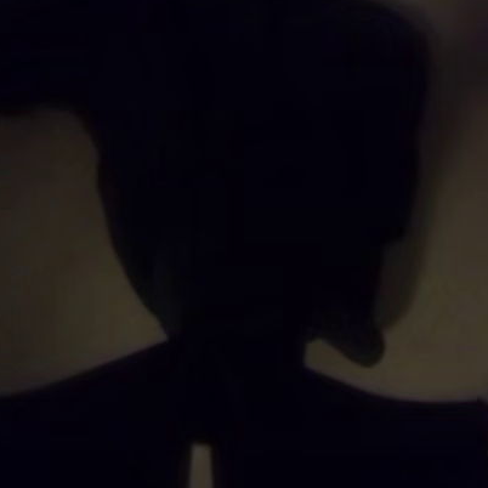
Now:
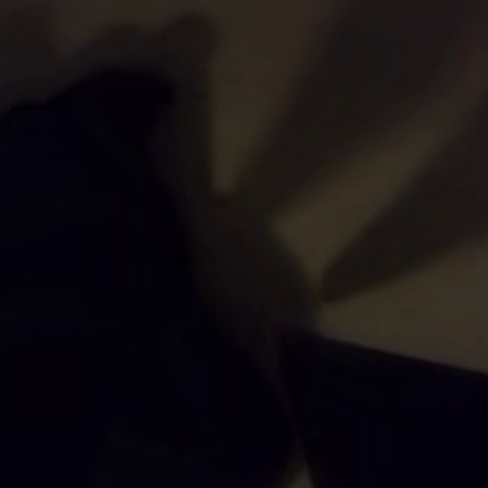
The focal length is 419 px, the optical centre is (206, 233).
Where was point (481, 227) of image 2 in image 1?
[455, 11]
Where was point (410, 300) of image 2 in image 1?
[434, 33]
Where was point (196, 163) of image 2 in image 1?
out of view
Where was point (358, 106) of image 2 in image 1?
out of view
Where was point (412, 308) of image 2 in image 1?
[436, 36]
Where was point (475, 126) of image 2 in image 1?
out of view
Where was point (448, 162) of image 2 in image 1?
out of view
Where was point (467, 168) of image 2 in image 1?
out of view
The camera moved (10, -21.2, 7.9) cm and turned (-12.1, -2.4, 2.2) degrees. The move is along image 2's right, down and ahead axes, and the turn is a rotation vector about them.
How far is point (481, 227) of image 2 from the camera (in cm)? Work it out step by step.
In image 1: (455, 11)
Lens distortion: too large to triangulate
Depth by eye ≈ 10.6 cm
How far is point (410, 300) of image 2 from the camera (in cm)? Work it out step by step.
In image 1: (434, 33)
Lens distortion: too large to triangulate
Depth by eye ≈ 11.5 cm
